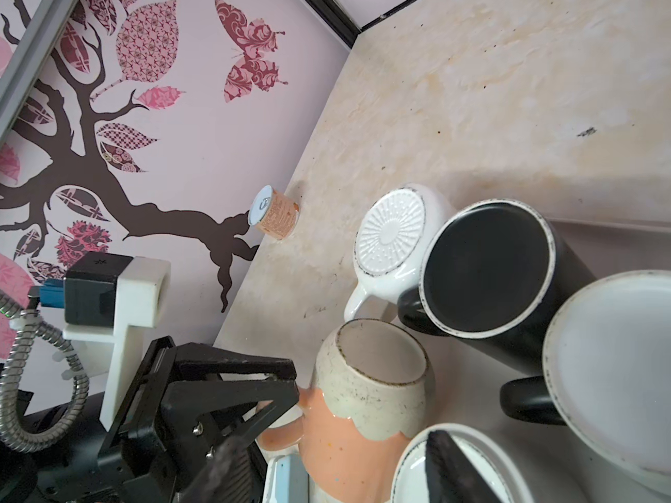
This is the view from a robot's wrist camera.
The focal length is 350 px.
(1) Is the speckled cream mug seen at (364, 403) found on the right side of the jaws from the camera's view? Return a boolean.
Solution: True
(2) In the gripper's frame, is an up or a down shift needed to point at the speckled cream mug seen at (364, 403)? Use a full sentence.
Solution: To aim directly at the speckled cream mug seen at (364, 403), the end effector must shift, in its own frame, down.
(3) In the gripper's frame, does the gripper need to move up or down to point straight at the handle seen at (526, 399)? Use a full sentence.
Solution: In the end effector's frame, the vertical direction toward the handle seen at (526, 399) is down.
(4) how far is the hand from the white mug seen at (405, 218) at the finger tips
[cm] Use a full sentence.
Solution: The gap between the jaw tips and the white mug seen at (405, 218) is about 20.0 cm.
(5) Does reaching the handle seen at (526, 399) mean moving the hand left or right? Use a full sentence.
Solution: Relative to the gripper, the handle seen at (526, 399) is on the right.
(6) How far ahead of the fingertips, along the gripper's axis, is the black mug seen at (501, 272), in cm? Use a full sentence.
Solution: The approach depth from the fingertips to the black mug seen at (501, 272) is about 9.9 cm.
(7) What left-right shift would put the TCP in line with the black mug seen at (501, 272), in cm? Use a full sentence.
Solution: Seen from the wrist camera, the black mug seen at (501, 272) is offset from the fingertips by 9.2 cm right.
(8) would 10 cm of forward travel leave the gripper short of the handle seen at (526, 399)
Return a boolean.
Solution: False
